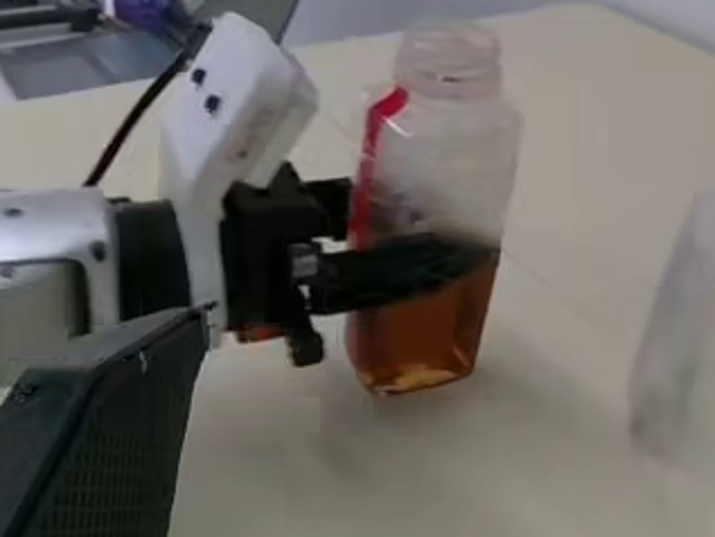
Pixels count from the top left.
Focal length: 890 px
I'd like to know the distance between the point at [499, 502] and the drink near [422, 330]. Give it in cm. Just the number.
7.4
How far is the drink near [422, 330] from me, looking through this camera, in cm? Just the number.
36.1
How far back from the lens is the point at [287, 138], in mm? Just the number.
279
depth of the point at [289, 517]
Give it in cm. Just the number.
32.6
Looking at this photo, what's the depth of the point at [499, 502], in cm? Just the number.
33.2
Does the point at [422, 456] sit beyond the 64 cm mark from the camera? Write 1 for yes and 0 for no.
0
